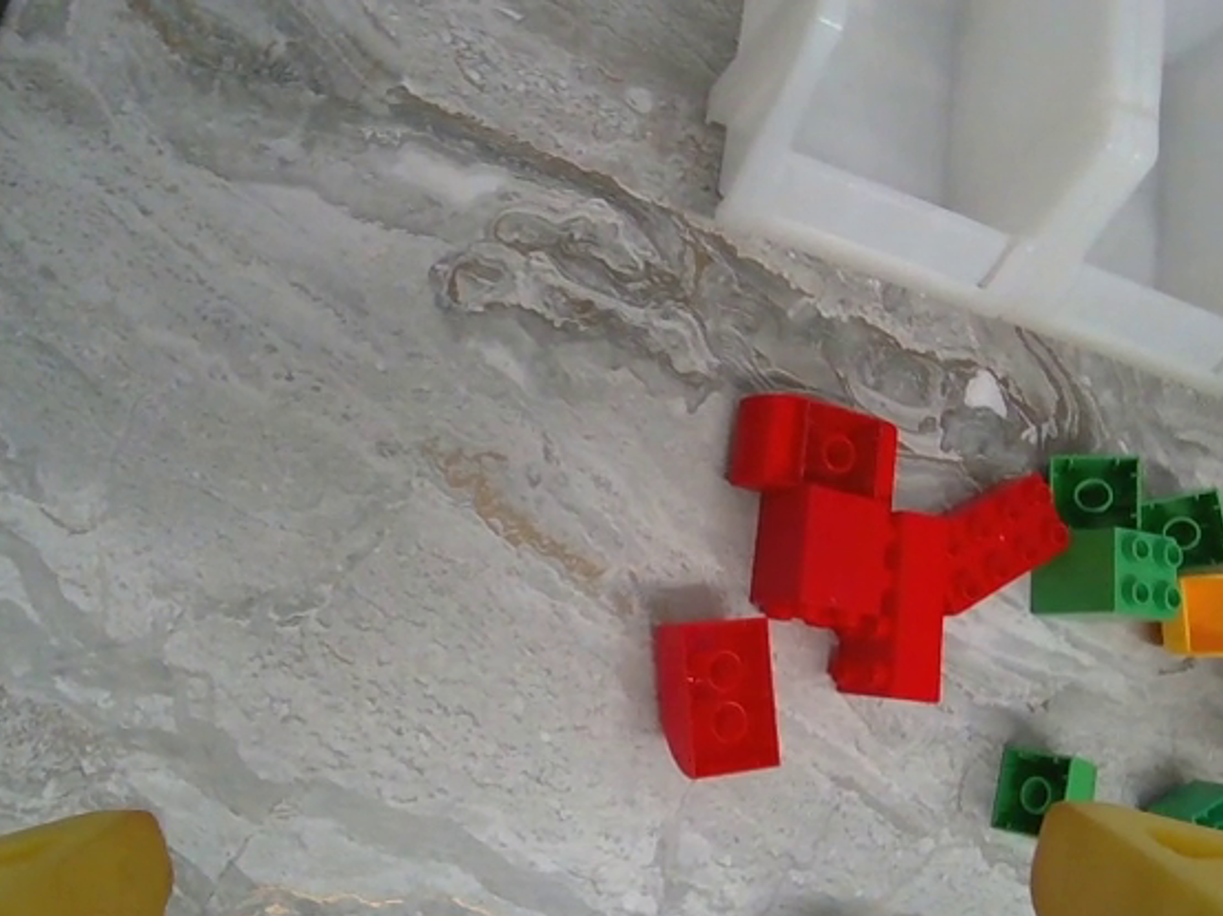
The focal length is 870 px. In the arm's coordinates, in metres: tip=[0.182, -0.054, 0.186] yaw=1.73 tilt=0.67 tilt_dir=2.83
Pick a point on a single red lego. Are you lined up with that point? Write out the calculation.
Single red lego: at (718, 696)
Spot straight below the gripper: (396, 727)
Gap right in the picture: about 0.098 m
Gap up in the picture: about 0.009 m
Picture right, in the arm's axes = (cos(yaw), sin(yaw)) = (cos(1.73), sin(1.73)) = (-0.159, 0.987)
Picture up, in the arm's axes = (-sin(yaw), cos(yaw)) = (-0.987, -0.159)
Move = gap right * picture right + gap up * picture up = 0.098 * (-0.159, 0.987) + 0.009 * (-0.987, -0.159) = (-0.024, 0.095) m
New position = tip + move = (0.182, -0.054) + (-0.024, 0.095) = (0.158, 0.041) m
Distance to move = sqrt((-0.024)^2 + 0.095^2) = 0.098 m
Lined up (within 0.02 m)? 0.098 >= 0.02, so no
